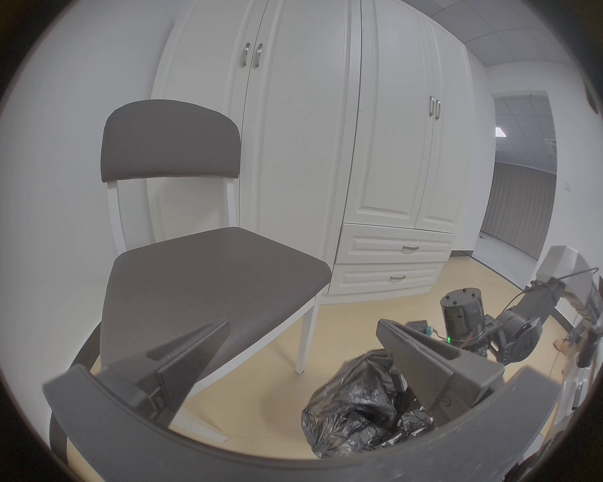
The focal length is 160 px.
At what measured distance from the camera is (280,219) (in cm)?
60.5

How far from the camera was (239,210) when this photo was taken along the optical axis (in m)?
0.569

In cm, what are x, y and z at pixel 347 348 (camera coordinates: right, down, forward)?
(18.6, 43.3, 57.9)

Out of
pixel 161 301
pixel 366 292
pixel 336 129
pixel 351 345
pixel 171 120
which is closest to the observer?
pixel 161 301

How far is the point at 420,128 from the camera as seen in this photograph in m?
0.518

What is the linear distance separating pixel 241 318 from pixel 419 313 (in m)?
0.998

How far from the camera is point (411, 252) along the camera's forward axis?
2.433ft

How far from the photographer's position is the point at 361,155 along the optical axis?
546 mm

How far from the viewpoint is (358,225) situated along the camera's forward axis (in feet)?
2.126

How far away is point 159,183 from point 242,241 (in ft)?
1.493

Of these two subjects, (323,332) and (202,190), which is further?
(323,332)

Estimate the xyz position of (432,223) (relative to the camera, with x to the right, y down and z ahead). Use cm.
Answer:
(68.9, -9.7, 71.0)

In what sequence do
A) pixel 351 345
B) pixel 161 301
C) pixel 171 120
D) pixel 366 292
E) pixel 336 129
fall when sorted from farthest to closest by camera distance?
pixel 366 292, pixel 351 345, pixel 336 129, pixel 171 120, pixel 161 301

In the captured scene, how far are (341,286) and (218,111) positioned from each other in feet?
2.917

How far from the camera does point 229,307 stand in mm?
191

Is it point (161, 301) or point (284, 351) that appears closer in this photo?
point (161, 301)

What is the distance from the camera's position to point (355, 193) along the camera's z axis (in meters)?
0.602

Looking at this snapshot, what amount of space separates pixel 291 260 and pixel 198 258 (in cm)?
19.0

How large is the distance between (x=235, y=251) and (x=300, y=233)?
0.333m

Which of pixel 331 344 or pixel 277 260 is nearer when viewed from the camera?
pixel 277 260

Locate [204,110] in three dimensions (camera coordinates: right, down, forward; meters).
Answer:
(-0.268, -0.364, 0.332)

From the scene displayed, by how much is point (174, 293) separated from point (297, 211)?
0.481 metres

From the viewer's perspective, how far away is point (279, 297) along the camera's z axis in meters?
0.223
